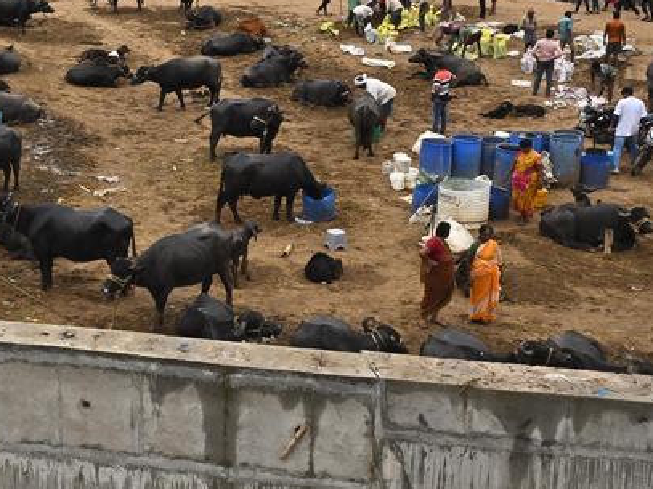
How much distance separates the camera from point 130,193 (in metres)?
15.2

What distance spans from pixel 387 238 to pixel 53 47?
36.6 ft

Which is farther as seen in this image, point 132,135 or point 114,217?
point 132,135

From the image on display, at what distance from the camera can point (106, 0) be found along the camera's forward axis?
92.1ft

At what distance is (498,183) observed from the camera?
15.4 m

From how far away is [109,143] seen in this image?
17.2m

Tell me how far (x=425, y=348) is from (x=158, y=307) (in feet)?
8.18

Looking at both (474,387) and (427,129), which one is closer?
(474,387)

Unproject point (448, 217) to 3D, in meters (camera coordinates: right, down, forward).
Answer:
(1.30, -0.31, 14.35)

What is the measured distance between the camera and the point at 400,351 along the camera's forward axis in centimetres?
1092

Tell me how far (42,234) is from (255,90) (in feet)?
27.8

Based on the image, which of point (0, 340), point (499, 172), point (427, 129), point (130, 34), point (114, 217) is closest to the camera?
point (0, 340)

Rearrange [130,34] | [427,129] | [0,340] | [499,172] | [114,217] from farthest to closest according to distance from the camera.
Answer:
[130,34], [427,129], [499,172], [114,217], [0,340]

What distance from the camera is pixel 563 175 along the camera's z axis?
16.1 m

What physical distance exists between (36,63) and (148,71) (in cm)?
349

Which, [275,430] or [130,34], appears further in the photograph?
[130,34]

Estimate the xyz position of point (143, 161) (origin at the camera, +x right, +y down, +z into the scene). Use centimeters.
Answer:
(-240, -109, 1649)

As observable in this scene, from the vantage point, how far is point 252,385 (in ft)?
31.1

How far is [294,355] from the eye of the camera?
9.66 meters

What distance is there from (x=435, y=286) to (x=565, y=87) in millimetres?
10133

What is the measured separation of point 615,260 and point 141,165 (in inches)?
232

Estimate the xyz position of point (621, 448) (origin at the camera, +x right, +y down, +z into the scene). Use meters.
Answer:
(2.01, 1.41, 9.54)

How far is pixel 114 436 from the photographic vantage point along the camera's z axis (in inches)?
381
